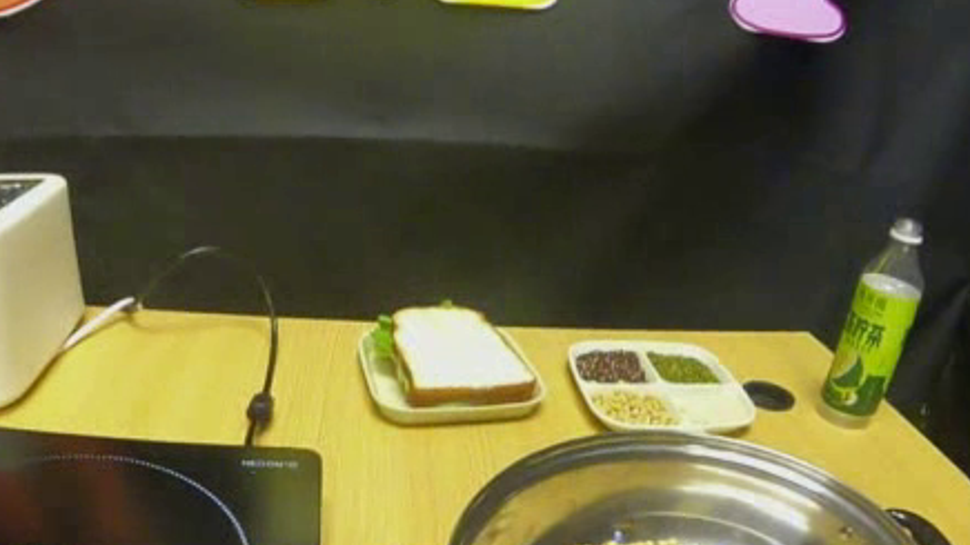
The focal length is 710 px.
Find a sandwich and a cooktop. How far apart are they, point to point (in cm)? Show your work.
Sandwich: pixel (443, 345), depth: about 56.3 cm
Cooktop: pixel (16, 523), depth: about 30.8 cm
Difference in the image plane: about 24.7 cm
Depth difference = 56.3 - 30.8 = 25.5 cm
Distance = sqrt(difference in the image plane^2 + depth difference^2) = sqrt(24.7^2 + 25.5^2) = 35.5 cm
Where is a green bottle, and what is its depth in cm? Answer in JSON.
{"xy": [888, 294], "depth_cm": 44.7}
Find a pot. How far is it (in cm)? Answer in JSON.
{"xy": [719, 494], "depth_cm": 36.1}
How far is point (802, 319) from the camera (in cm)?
79.2
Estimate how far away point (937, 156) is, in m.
0.71
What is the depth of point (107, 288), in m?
0.72
